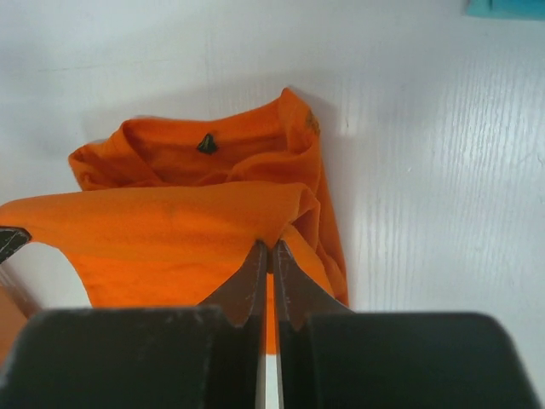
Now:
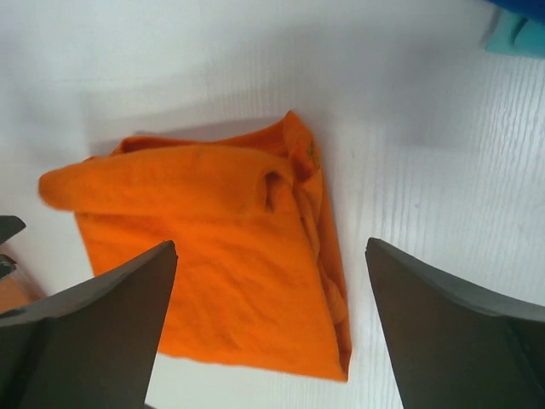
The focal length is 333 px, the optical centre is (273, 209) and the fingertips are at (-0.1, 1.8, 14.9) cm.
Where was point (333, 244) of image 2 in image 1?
[330, 218]
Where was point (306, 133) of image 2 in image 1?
[303, 105]
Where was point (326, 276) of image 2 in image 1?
[326, 254]
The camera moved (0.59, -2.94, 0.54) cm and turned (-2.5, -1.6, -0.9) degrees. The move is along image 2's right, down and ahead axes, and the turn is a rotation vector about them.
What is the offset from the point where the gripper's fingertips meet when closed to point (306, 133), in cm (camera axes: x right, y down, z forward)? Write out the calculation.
In image 1: (303, 105)
Lens distortion: small
Corrected for the turn = (303, 105) rotated by (2.5, 1.6, 0.9) degrees = (315, 89)
Shift in y = 89 - 133 = -44 px
Pixels from centre = 89 - 209 = -120 px
Depth = (focal length * move down - pixels from centre * move ahead) / shift = (333 * (-2.94) - (-120) * 0.54) / (-44) = (-979.02 - (-64.8)) / (-44) = -914.22 / (-44) = 20.8 cm
Right of the camera = (x - centre x) * depth / focal length = (306 - 273) * 20.8 / 333 = 2.1 cm
Down from the camera = (y - centre y) * depth / focal length = (133 - 209) * 20.8 / 333 = -4.7 cm
From the fingertips = (right, down, depth) - fingertips = (2.1, -4.7, 20.8) - (-0.1, 1.8, 14.9) = (2.2, -6.5, 5.9) cm
Would closing now pinch that exact spot? no
